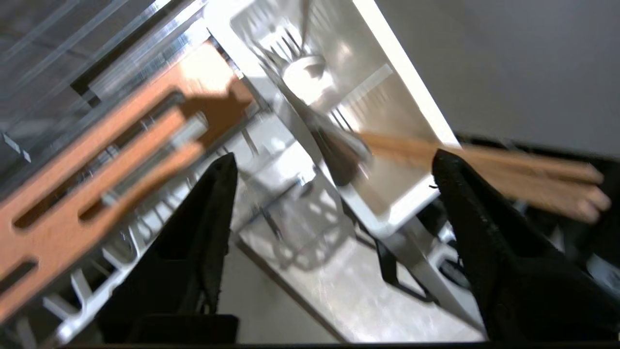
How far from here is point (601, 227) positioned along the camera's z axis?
28.1 cm
